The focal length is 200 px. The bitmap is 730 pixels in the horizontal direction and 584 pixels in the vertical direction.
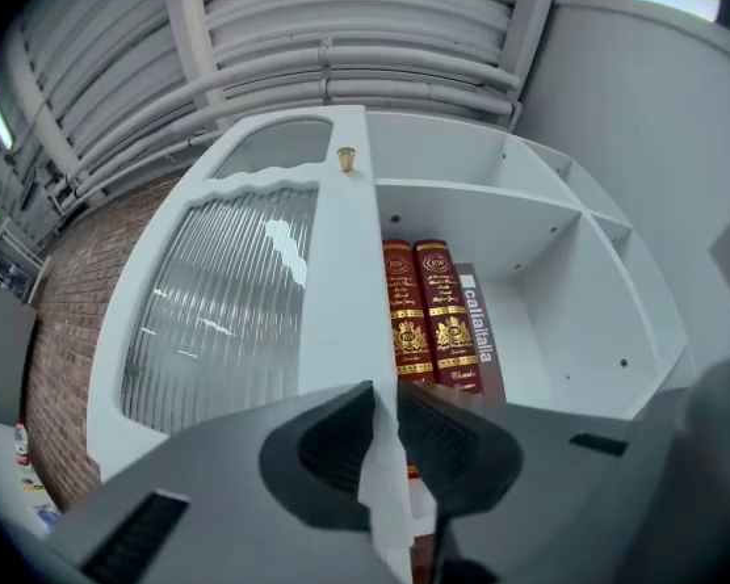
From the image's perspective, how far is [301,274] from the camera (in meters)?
0.155

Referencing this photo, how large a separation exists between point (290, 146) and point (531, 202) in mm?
384

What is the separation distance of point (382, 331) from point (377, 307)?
0.017 meters

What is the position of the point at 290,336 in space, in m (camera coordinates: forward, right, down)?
(0.143, -0.055, 0.033)

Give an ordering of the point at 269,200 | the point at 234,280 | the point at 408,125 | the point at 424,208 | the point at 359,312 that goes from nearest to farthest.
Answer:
1. the point at 359,312
2. the point at 234,280
3. the point at 269,200
4. the point at 424,208
5. the point at 408,125

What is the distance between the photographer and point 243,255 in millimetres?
167

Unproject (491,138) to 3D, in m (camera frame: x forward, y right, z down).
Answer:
(0.380, 0.330, -0.409)

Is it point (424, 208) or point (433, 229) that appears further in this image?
point (433, 229)

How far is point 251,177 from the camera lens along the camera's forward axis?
204 mm

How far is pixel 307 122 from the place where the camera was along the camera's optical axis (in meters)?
0.309

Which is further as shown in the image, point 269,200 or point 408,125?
point 408,125

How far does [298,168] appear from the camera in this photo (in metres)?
0.207

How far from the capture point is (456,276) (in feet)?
0.803

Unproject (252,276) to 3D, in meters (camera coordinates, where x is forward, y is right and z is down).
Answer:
(0.161, -0.097, -0.013)

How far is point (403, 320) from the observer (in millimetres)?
212

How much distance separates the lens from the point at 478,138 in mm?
386

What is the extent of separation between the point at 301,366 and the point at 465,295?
0.213 metres

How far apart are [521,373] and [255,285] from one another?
487mm

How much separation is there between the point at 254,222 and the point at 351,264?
4.71 inches

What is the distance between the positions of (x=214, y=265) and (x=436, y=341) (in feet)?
0.777

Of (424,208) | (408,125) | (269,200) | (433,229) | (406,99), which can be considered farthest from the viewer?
(406,99)

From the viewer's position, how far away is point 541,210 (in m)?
0.237
